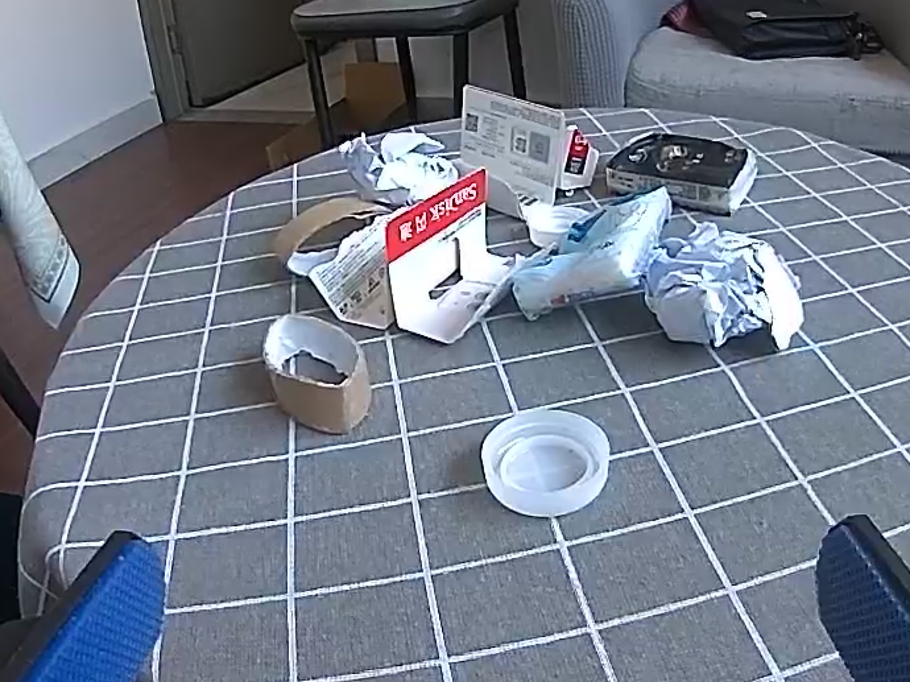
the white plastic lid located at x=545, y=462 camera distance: 26cm
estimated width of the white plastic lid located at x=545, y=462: 4cm
